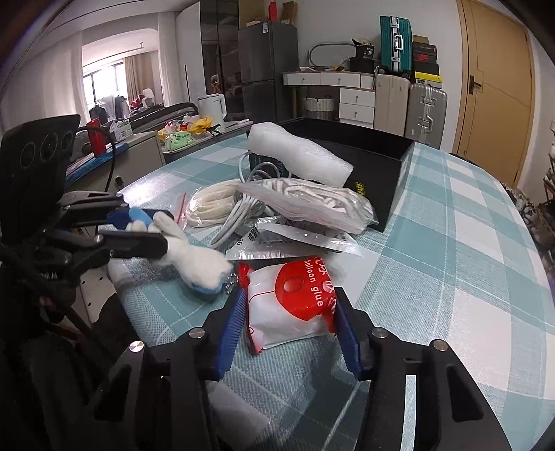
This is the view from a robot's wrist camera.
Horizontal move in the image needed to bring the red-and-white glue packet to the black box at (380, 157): right.
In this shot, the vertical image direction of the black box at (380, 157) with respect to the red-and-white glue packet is up.
